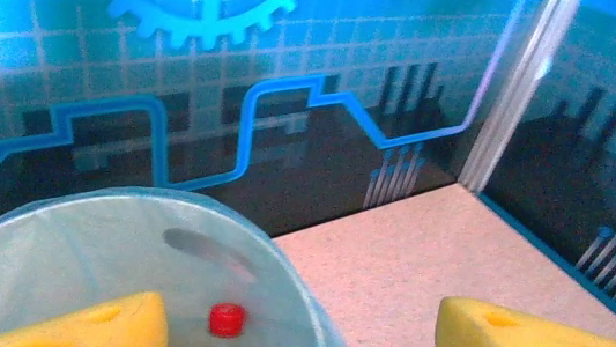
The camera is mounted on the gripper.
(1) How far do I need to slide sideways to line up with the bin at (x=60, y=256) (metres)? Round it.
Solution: Just about 0.19m to the left.
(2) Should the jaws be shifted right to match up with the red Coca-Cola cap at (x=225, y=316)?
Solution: no
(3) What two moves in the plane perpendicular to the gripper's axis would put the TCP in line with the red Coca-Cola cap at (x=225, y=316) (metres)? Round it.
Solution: Go 0.06m to the left and 0.21m down.
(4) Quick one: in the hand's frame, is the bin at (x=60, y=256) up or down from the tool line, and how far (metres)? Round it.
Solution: It's 0.16m down in the gripper's frame.
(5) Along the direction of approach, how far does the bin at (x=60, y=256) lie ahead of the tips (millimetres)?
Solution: It's 205mm.
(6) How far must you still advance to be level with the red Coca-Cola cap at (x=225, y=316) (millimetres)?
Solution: About 199mm along the axis.
